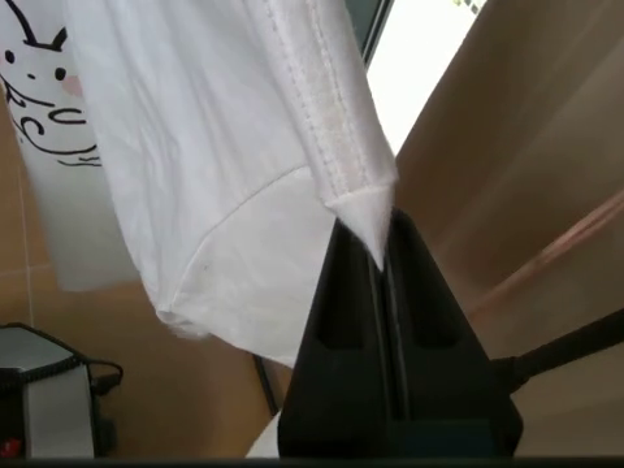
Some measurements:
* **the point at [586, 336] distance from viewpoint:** 27.8 cm
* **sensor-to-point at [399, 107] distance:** 123.3 cm
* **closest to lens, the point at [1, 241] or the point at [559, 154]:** the point at [559, 154]
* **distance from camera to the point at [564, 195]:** 50.6 cm
